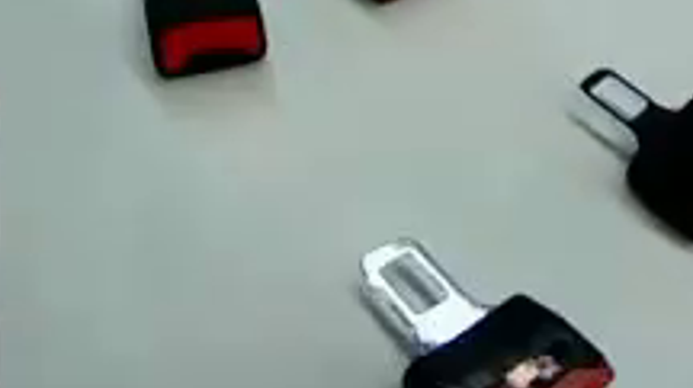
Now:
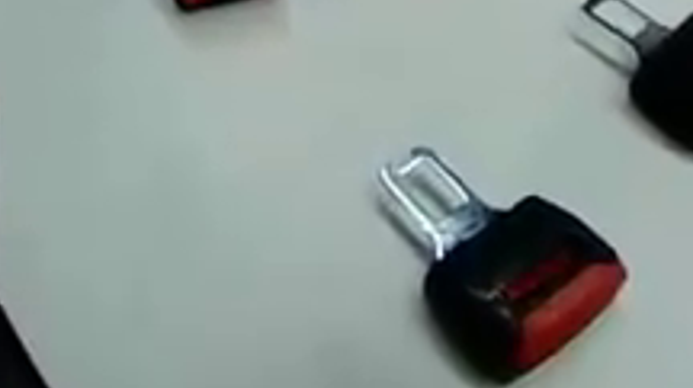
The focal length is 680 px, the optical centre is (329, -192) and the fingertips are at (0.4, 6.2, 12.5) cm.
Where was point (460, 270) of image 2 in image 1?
[441, 368]
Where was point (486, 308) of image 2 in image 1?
out of view
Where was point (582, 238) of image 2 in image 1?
[569, 343]
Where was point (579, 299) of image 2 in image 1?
out of view
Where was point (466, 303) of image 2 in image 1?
out of view
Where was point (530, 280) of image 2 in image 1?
[513, 382]
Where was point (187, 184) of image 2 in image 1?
[165, 264]
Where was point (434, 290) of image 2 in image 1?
[414, 386]
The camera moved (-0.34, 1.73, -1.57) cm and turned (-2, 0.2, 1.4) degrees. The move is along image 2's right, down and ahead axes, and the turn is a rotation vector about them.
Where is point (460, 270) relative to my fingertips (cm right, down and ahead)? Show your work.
Same point in image 1: (441, 368)
Lens distortion: too large to triangulate
Depth ≈ 15.7 cm
Right of the camera ≈ 3.7 cm
Down from the camera ≈ 13.0 cm
Offset = (right, down, depth) − fingertips = (3.7, 13.0, 15.7) − (0.4, 6.2, 12.5) = (3.3, 6.8, 3.2) cm
Between the fingers? no
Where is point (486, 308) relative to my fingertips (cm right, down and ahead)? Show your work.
Same point in image 1: out of view, so can't triangulate
Depth ≈ 14.5 cm
Right of the camera ≈ 4.3 cm
Down from the camera ≈ 13.7 cm
Offset = (right, down, depth) − fingertips = (4.3, 13.7, 14.5) − (0.4, 6.2, 12.5) = (3.9, 7.5, 2.0) cm
Between the fingers? no
